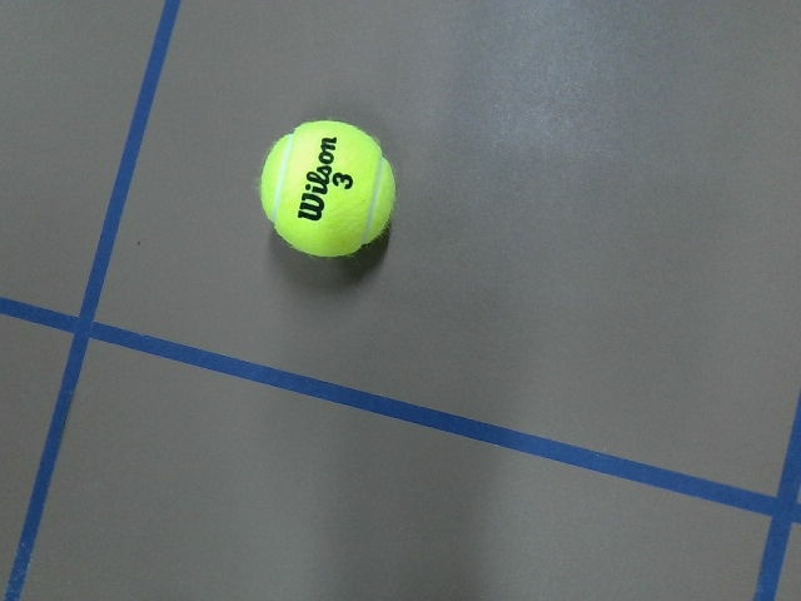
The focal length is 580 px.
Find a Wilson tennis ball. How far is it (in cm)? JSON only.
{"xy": [327, 175], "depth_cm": 27.2}
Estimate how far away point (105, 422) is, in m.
0.346
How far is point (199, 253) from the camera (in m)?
0.345
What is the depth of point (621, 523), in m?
0.307
